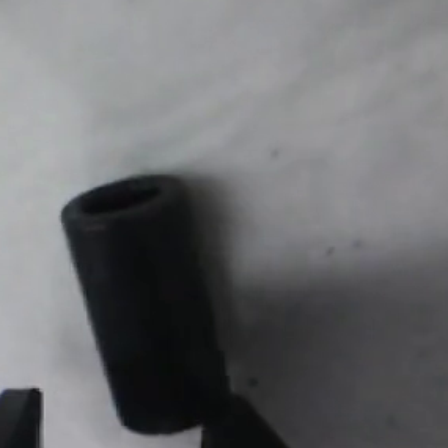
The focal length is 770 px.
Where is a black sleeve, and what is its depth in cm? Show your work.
Pixel: (140, 299)
Endpoints: (118, 181), (186, 430)
Apparent size = sqrt((186 - 118)**2 + (430 - 181)**2) = 258 px
Physical size ~ 3.7 cm
Depth = focal length * physical size / apparent size = 770 * 3.7 / 258 = 11.0 cm
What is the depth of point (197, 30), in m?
0.101
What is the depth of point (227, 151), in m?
0.106
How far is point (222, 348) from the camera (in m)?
0.120
